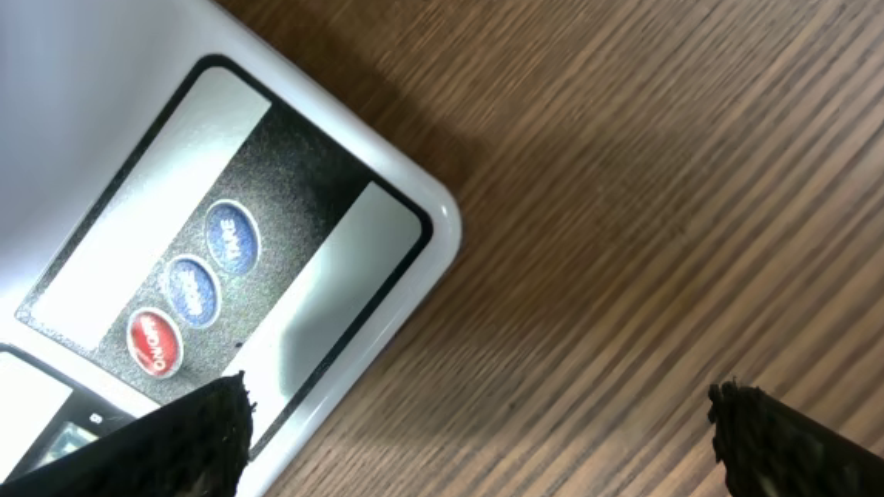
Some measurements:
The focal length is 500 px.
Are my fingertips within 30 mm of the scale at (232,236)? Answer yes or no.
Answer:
no
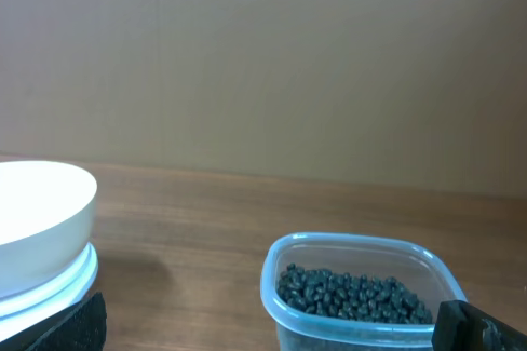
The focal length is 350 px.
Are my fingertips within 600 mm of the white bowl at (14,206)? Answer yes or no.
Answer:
yes
